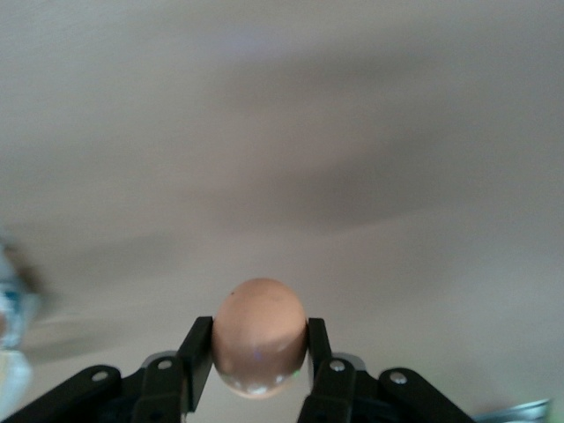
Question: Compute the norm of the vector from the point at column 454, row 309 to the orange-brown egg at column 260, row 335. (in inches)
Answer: Roughly 12.2 inches in a straight line.

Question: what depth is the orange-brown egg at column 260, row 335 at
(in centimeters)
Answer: Around 14.1 centimeters.

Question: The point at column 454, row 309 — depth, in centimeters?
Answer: Its depth is about 37.2 centimeters.

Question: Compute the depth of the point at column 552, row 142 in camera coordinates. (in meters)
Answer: The point at column 552, row 142 sits about 0.291 meters away.

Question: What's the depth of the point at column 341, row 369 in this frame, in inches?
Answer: Roughly 4.4 inches from the viewpoint.

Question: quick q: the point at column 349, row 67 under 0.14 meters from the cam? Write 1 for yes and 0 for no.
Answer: 0

